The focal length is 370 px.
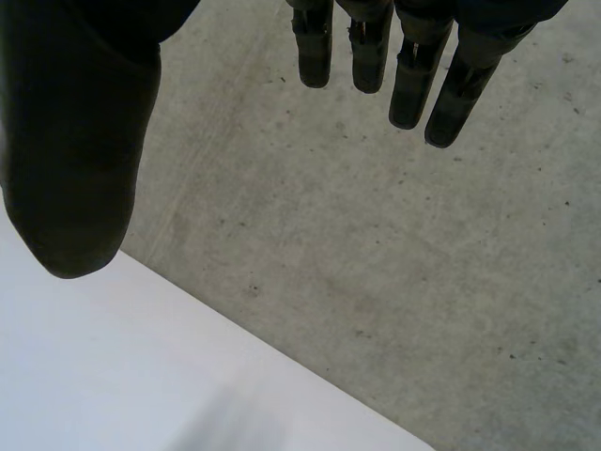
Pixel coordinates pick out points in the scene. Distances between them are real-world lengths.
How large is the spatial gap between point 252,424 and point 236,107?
50.2 centimetres

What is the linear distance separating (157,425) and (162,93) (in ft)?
1.801

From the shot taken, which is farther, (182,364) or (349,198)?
(349,198)

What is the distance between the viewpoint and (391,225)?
62.9cm

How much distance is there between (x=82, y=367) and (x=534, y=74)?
744 millimetres

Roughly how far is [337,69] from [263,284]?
1.303ft

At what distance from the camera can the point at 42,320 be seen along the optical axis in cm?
44.1

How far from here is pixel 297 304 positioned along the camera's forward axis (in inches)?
26.32

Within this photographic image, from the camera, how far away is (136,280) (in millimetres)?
641

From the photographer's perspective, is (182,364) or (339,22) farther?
(339,22)

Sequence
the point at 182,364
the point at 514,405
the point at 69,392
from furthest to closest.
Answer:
the point at 514,405
the point at 182,364
the point at 69,392

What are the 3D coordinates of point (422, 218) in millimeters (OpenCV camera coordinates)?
(209, -7, 619)

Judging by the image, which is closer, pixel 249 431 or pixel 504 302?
pixel 249 431

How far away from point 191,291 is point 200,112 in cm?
33.4

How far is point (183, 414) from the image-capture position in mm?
422

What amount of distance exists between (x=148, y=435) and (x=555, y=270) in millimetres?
623

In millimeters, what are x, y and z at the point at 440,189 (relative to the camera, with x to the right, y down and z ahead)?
(237, -55, 610)

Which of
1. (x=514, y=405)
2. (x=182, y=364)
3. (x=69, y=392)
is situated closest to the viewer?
(x=69, y=392)

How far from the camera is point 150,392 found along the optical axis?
0.428 metres

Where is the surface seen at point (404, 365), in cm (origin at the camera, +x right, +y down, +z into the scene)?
(18.7, 24.9, 64.3)

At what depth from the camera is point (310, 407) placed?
56.7 cm

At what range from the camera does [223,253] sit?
2.249ft

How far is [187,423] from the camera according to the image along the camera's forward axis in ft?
1.361
